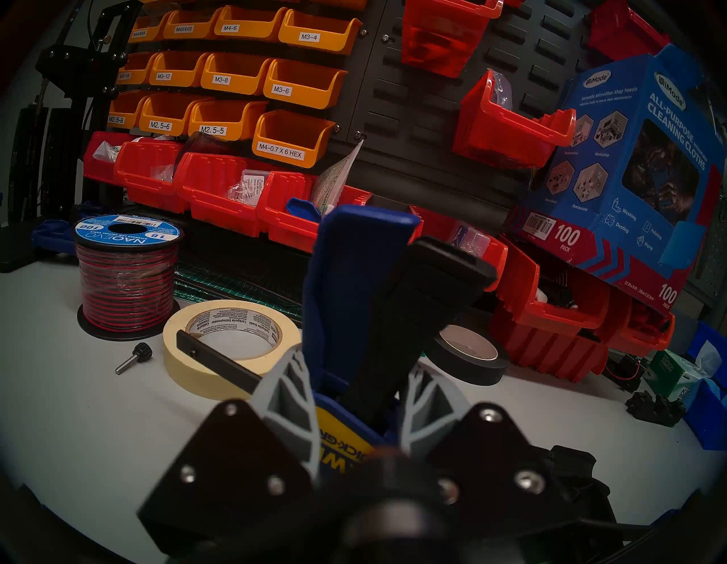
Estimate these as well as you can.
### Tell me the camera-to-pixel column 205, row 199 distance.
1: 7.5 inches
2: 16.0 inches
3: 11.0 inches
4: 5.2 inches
3

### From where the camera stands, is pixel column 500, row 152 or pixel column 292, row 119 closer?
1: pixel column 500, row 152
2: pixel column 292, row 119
1

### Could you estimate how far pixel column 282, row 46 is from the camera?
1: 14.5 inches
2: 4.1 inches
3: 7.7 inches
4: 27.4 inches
1

